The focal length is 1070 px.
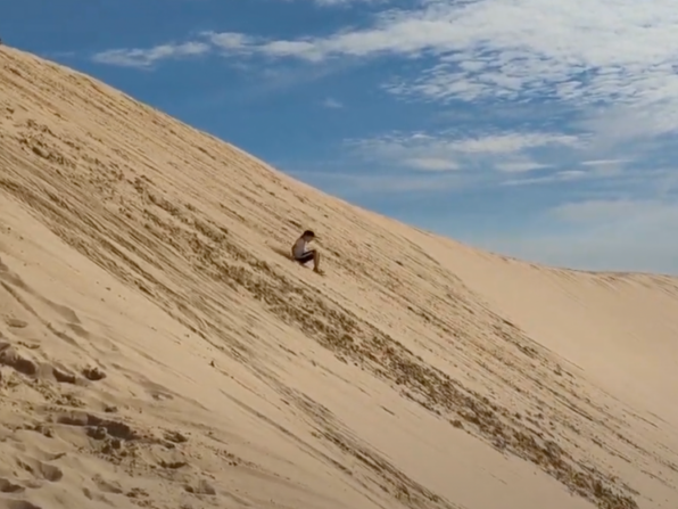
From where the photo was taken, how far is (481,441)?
973cm

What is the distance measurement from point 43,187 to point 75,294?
2.88 m

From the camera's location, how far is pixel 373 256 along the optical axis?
15.8 metres

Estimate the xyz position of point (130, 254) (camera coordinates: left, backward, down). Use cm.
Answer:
(196, -993, 0)

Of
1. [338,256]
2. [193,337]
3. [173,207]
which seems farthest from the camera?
[338,256]

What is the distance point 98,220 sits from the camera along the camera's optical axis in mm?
10264

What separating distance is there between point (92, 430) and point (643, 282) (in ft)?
70.9

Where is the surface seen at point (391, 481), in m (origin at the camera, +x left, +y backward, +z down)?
(-0.37, -7.52, 1.58)

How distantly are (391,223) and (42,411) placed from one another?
1414 centimetres

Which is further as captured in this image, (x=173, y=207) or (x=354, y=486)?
(x=173, y=207)

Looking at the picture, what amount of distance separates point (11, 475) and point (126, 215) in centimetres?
567

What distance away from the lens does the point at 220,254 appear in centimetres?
1153

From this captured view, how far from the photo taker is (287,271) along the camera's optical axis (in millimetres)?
12296

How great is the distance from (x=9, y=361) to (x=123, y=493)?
1.48 metres

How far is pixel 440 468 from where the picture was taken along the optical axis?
8.30m

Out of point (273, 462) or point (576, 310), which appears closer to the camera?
point (273, 462)

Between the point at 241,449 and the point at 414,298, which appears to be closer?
the point at 241,449

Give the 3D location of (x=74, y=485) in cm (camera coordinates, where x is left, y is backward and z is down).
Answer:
(136, -545, 119)

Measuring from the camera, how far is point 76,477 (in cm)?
553

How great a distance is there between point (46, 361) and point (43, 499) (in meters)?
1.56

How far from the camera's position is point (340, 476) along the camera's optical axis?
704cm

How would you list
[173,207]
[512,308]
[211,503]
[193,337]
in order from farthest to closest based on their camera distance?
[512,308]
[173,207]
[193,337]
[211,503]

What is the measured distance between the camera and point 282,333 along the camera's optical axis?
10.0 m
